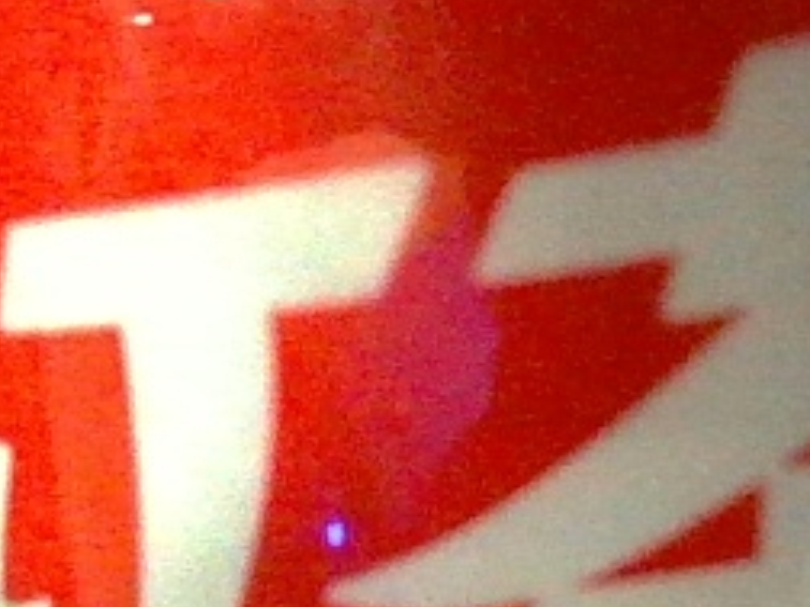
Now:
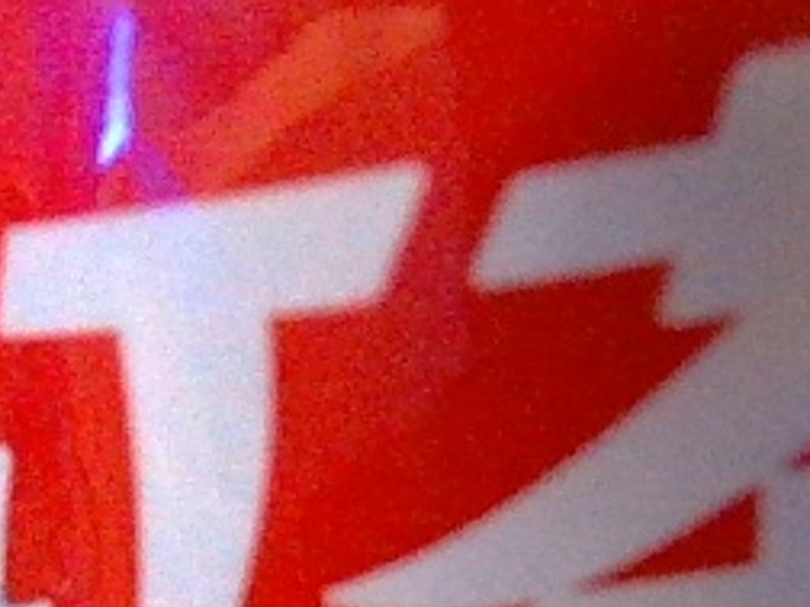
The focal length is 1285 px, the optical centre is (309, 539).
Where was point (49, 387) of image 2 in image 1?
moved
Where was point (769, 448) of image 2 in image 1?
moved
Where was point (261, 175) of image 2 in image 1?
moved
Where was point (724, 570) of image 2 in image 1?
moved
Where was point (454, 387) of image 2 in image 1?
moved
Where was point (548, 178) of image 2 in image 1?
moved
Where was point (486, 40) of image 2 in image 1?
moved
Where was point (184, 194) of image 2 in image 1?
moved
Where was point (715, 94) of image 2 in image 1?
moved
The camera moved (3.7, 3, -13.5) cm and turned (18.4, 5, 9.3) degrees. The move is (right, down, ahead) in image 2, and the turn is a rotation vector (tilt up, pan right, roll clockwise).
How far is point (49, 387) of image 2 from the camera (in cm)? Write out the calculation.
Match in image 1: it moved, so can't triangulate
Depth ≈ 5.5 cm
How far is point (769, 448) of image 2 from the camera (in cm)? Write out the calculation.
Match in image 1: it moved, so can't triangulate
Depth ≈ 4.9 cm
